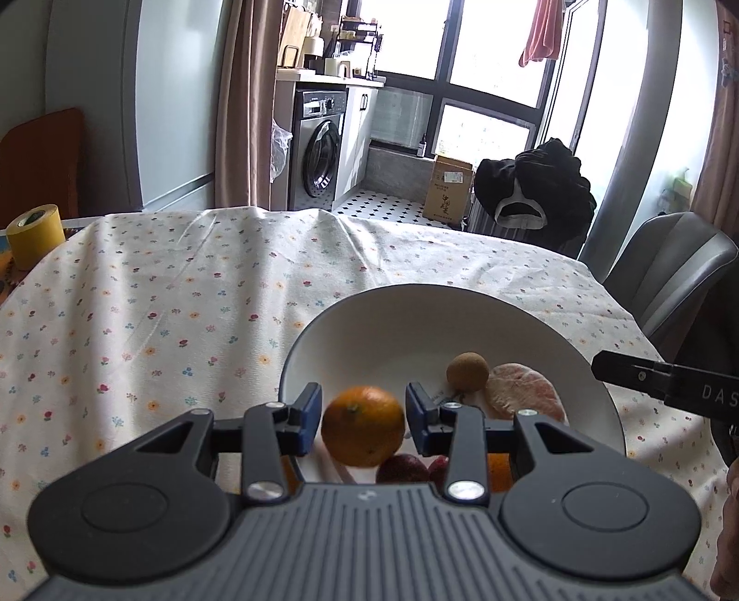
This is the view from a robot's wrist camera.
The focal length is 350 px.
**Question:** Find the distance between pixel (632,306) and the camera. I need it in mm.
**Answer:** 915

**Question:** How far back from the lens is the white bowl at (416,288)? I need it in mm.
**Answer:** 249

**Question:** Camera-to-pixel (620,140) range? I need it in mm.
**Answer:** 1002

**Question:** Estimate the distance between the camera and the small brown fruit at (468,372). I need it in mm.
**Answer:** 210

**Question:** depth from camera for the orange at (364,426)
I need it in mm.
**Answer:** 124

